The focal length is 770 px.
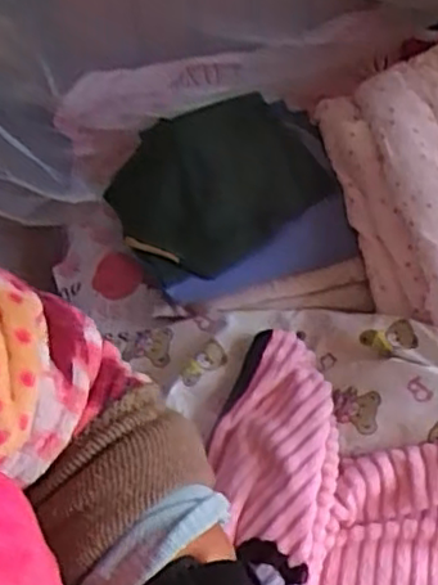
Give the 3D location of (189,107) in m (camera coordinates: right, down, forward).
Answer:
(-0.040, -0.266, 1.170)

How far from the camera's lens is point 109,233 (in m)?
1.213

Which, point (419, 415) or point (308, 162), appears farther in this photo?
point (308, 162)

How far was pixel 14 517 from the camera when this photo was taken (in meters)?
0.299

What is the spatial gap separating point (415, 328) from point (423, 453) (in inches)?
6.43

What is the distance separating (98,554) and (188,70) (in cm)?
118.0

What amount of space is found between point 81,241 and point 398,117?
51.1 cm

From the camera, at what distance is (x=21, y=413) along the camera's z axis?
1.183ft

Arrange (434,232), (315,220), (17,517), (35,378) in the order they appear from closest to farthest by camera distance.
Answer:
(17,517) → (35,378) → (434,232) → (315,220)

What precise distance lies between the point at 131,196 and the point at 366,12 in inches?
21.25

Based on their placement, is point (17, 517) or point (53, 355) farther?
point (53, 355)

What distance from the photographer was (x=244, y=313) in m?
1.032

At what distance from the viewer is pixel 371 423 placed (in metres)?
0.878

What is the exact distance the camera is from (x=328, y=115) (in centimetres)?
112.6

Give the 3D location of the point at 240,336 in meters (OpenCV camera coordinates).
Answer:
(0.029, 0.058, 1.000)

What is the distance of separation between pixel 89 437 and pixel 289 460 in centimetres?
46.8

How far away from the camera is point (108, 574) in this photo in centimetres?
38.4

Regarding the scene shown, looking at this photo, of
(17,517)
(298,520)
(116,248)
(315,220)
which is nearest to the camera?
(17,517)

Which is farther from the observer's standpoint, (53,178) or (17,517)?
(53,178)

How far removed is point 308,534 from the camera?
0.791 meters

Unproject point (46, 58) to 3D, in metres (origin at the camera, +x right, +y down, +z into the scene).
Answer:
(-0.302, -0.411, 1.475)

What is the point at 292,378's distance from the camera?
92.7 centimetres

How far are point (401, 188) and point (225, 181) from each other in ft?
0.913
